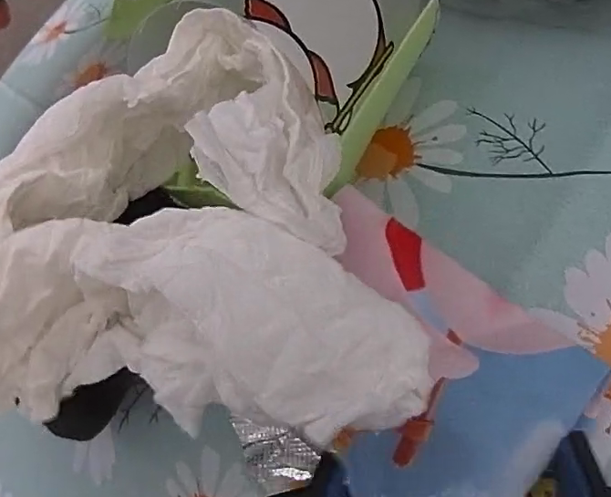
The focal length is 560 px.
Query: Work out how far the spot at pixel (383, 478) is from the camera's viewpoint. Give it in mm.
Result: 112 millimeters
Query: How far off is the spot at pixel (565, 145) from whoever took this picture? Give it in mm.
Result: 158 millimeters
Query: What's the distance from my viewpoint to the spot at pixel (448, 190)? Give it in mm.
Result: 169 millimeters
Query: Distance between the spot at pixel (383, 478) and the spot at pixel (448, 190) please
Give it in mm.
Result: 92 millimeters
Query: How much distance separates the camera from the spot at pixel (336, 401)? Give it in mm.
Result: 95 millimeters
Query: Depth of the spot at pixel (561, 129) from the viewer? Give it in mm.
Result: 162 millimeters
